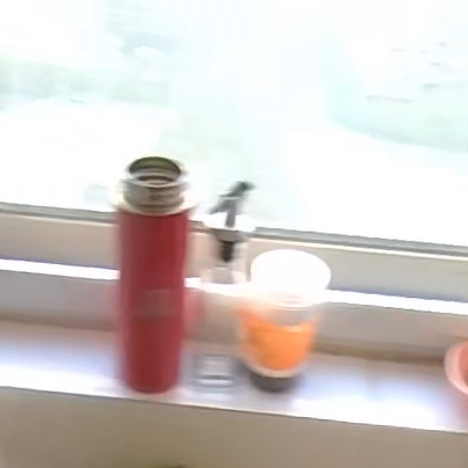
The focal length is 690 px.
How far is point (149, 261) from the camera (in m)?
0.557
